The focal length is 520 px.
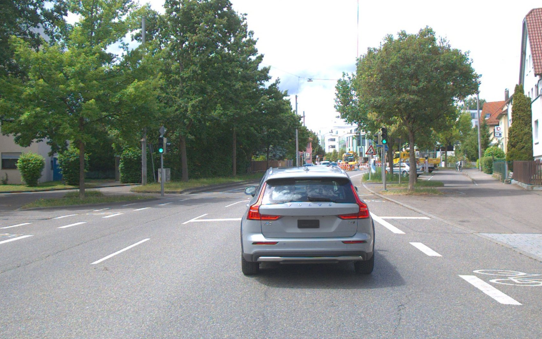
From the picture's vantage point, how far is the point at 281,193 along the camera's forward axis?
21.9ft

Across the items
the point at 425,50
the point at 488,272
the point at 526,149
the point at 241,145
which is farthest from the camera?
the point at 241,145

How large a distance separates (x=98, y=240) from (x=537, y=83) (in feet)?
124

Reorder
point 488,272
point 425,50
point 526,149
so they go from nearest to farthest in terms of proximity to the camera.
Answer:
point 488,272, point 425,50, point 526,149

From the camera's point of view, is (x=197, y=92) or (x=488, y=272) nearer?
(x=488, y=272)

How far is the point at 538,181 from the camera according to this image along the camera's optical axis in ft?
80.8

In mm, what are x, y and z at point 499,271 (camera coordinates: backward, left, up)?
(-7623, -3372, -1432)

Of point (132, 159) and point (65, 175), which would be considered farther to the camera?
point (132, 159)

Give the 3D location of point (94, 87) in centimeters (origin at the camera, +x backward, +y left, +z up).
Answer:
(-2227, 755, 332)

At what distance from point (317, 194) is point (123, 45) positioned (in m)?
19.4

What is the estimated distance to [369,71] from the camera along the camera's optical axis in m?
23.5

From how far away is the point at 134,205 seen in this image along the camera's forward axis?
24196mm

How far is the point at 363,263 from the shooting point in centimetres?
713

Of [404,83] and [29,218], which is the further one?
[404,83]

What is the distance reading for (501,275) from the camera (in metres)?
7.38

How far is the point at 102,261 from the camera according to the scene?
9.02m

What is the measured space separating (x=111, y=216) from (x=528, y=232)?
12.9 m

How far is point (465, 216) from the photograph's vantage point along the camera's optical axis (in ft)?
48.4

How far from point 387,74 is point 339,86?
18.3m

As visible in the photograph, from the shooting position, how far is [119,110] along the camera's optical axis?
25.5 m

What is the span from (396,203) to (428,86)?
5.65 meters

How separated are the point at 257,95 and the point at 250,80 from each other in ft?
32.7

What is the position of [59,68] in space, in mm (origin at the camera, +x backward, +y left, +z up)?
(-23081, 9352, 4279)
